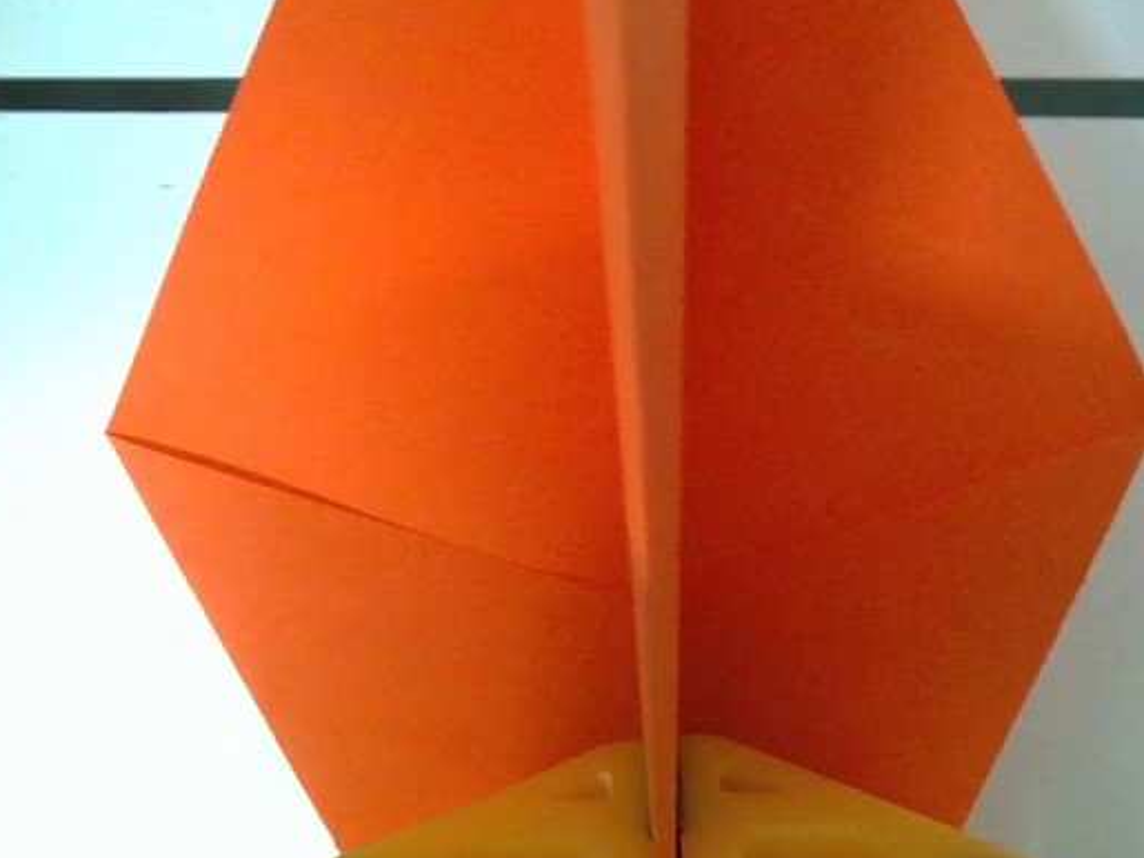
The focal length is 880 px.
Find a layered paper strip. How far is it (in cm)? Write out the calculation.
Location: (572, 227)
Edge pixels: (194, 211), (1086, 563)
Span in pixels = √((1086 − 194)² + (563 − 211)²) = 959 px
True span ≈ 10.0 cm
Depth = focal length × true span ÷ span in pixels = 880 × 10.0 ÷ 959 = 9.2 cm
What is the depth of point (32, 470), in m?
0.107
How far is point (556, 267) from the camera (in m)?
0.091
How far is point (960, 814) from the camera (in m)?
0.095
